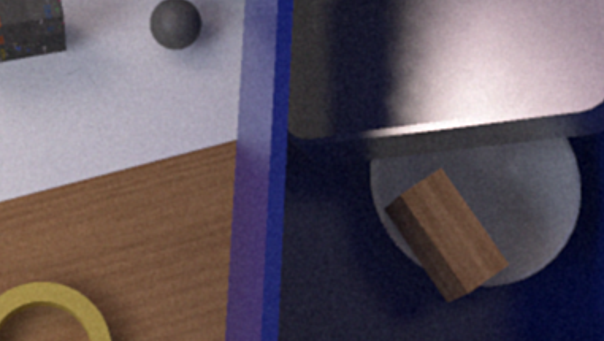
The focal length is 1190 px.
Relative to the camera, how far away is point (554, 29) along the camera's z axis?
0.90 m

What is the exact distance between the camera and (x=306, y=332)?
36.77 inches

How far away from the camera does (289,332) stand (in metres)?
0.93

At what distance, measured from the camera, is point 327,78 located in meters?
0.95

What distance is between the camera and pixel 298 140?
89.0cm

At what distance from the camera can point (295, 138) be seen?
0.89 metres

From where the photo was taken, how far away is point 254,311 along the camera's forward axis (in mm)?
750

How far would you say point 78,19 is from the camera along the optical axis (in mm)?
973
